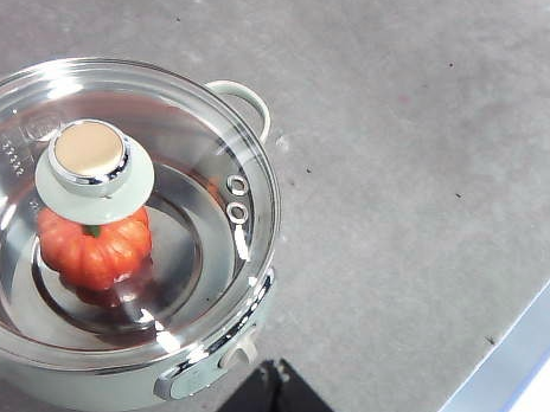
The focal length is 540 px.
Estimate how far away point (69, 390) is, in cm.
35.6
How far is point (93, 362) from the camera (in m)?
0.325
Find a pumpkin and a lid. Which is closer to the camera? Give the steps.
Pumpkin: pixel (93, 257), depth: about 39.0 cm
Lid: pixel (88, 141), depth: about 32.1 cm
Comparison: 32.1 < 39.0
Answer: lid
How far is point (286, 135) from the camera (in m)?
0.581
